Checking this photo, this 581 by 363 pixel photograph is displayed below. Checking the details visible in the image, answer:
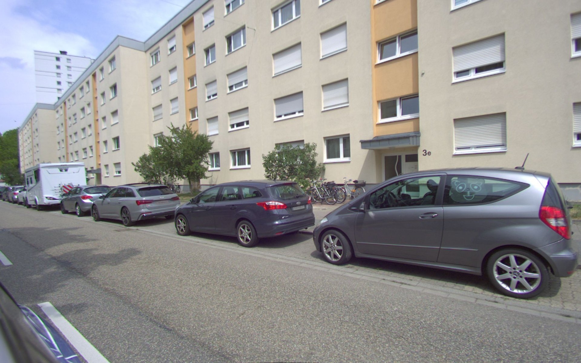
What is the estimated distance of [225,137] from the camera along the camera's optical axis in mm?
22774

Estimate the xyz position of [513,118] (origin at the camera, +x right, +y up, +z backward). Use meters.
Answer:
(7.99, 2.12, -10.58)

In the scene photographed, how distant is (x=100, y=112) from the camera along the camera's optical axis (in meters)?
36.5

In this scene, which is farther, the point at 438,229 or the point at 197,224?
the point at 197,224

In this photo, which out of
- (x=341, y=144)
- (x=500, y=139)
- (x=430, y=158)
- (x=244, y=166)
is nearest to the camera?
(x=500, y=139)

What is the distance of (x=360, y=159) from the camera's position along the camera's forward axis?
48.7 feet

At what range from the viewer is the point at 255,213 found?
21.7 ft

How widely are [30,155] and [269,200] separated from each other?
8047cm

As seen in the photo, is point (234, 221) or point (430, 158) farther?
point (430, 158)

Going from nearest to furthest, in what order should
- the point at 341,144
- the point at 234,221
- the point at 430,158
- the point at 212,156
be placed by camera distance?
the point at 234,221
the point at 430,158
the point at 341,144
the point at 212,156

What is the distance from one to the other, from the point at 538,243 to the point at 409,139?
911cm

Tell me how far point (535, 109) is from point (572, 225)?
29.4 ft

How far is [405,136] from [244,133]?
1204 centimetres

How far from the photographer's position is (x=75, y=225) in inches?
461

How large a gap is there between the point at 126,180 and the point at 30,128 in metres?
50.1

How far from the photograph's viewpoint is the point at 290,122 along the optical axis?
18044mm

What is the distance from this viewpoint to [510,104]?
10.6m

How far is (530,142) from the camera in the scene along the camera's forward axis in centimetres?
1032

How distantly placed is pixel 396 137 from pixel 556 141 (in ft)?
16.4

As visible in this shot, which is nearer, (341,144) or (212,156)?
(341,144)

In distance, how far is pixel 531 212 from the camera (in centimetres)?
357

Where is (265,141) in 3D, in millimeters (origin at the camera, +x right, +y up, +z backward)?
(-1318, 2464, -19658)

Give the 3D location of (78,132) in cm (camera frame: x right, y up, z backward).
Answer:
(-3055, 693, -4447)
